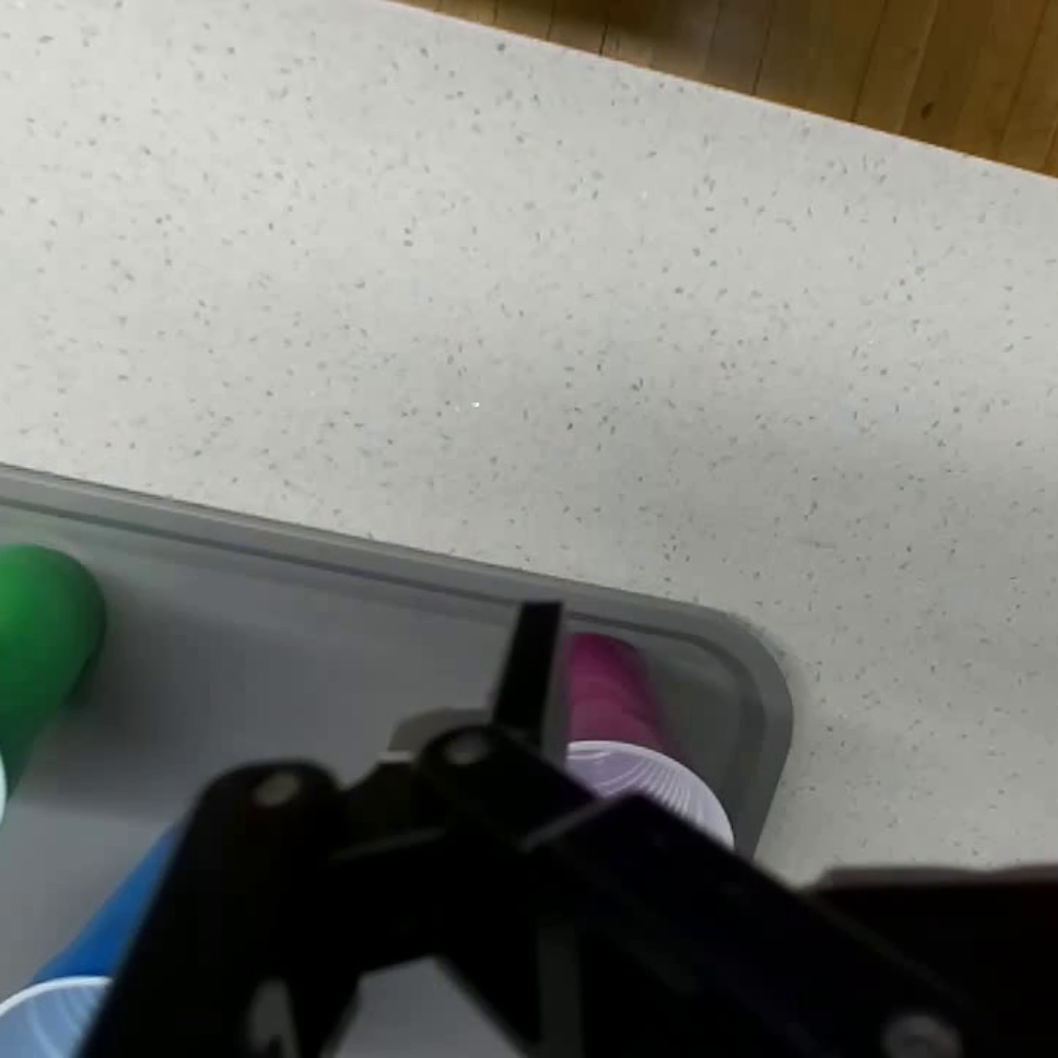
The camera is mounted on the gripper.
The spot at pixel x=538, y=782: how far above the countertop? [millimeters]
approx. 318 mm

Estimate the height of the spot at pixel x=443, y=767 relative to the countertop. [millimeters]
approx. 314 mm

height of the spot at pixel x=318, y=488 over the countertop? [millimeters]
approx. 0 mm

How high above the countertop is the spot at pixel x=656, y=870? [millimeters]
approx. 336 mm

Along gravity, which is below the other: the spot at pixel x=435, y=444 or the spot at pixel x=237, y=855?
the spot at pixel x=435, y=444

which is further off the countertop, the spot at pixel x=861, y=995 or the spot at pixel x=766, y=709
the spot at pixel x=861, y=995

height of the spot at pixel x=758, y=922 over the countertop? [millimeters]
approx. 344 mm

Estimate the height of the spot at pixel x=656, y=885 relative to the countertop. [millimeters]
approx. 338 mm

